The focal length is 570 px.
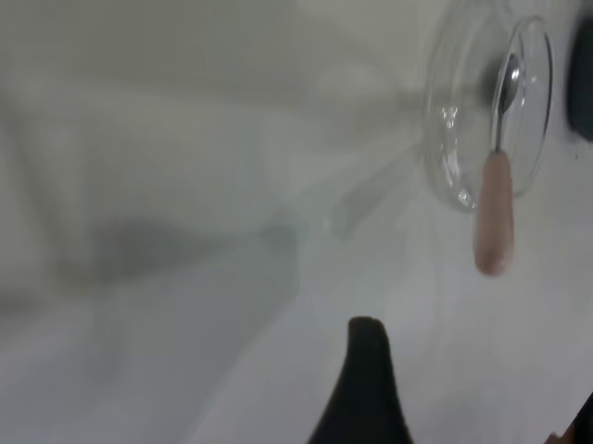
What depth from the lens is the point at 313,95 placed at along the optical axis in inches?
6.85

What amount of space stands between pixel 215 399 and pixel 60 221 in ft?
0.23

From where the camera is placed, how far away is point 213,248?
15.1 cm

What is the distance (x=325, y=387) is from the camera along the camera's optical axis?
206 millimetres

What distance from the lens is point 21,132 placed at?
4.24 inches

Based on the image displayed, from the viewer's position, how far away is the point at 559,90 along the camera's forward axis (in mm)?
355

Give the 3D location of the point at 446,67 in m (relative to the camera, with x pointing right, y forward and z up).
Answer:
(0.060, 0.238, 0.068)

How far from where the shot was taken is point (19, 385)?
11.5 centimetres

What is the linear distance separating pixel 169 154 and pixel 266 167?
0.04 m

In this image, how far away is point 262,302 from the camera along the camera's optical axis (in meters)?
0.17

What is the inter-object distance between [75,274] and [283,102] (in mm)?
76

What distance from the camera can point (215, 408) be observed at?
0.16 metres

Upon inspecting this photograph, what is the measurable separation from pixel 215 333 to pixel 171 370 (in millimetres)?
16

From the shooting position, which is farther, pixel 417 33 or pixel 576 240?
pixel 576 240

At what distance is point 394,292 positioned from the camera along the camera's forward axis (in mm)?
237

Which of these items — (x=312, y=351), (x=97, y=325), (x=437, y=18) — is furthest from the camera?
(x=437, y=18)

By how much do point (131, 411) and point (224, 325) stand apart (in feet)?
0.11

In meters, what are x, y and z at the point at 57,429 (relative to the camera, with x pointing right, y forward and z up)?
(-0.053, 0.123, -0.043)

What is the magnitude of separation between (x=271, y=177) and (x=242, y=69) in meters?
0.03

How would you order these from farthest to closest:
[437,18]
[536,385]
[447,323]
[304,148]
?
[536,385]
[447,323]
[437,18]
[304,148]

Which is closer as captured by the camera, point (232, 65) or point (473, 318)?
point (232, 65)

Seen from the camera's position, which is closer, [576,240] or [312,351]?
[312,351]

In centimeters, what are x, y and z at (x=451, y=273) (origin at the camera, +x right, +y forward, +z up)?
(7.3, 28.1, -2.2)
